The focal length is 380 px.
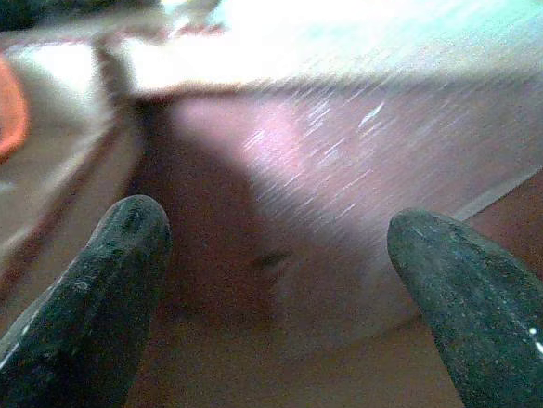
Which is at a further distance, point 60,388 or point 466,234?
point 466,234

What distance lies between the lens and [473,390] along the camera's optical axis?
0.228 feet

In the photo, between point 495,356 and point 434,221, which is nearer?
point 495,356

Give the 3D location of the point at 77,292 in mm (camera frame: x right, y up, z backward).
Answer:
(-32, -15, -61)

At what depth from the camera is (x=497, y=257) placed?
71 millimetres

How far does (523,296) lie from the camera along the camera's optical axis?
62 millimetres

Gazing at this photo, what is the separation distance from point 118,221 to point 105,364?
1.24 inches

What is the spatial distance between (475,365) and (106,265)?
0.070 meters

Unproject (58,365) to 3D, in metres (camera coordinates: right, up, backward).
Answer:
(-0.030, -0.023, -0.052)

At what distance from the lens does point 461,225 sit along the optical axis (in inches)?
3.39

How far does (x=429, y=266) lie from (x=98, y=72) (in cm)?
50.8

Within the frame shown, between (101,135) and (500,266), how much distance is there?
0.466 m

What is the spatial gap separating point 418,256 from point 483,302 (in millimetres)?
24

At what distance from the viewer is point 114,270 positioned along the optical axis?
0.218 feet

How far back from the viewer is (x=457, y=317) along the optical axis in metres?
0.073

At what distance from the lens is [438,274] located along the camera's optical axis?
0.080 meters

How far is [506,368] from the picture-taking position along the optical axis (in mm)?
61

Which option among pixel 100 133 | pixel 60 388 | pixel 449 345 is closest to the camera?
pixel 60 388

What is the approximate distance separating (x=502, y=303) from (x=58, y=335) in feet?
0.231

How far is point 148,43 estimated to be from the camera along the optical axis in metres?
0.506

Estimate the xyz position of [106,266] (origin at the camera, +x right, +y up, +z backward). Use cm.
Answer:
(-3.0, -1.1, -6.7)

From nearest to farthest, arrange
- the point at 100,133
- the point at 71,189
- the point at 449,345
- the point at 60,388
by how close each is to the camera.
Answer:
the point at 60,388, the point at 449,345, the point at 71,189, the point at 100,133

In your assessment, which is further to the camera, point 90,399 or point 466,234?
point 466,234
